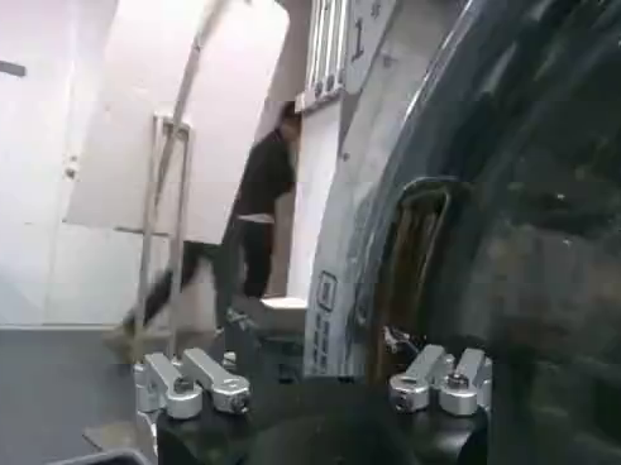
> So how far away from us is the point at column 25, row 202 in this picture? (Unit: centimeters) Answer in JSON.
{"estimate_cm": 274.7}
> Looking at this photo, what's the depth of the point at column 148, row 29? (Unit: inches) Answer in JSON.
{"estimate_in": 49.0}
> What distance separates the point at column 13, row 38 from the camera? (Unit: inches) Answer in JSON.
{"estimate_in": 106.8}
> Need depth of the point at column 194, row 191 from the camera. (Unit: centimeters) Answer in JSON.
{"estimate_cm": 146.7}
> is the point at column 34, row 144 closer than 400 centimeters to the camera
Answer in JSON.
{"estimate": true}
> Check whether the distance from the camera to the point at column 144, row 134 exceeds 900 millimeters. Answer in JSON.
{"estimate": true}
